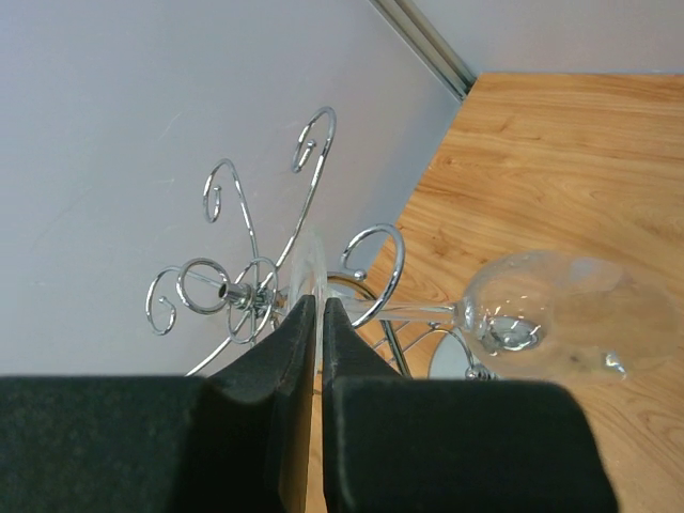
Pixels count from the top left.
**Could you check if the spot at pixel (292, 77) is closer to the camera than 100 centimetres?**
yes

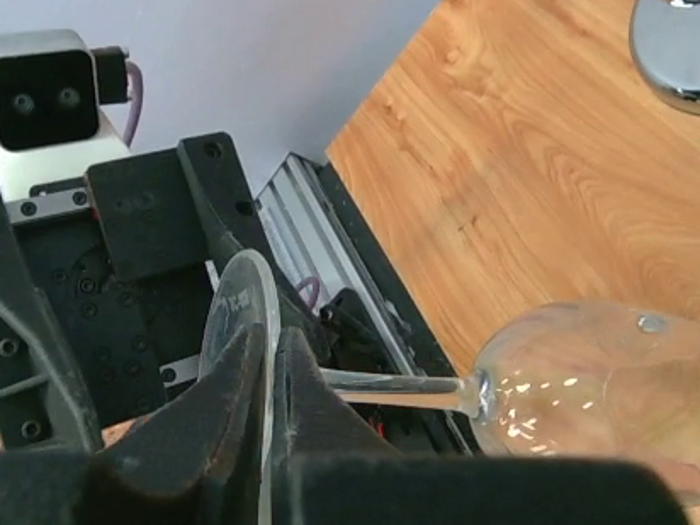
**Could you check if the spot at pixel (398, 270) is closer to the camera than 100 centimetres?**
yes

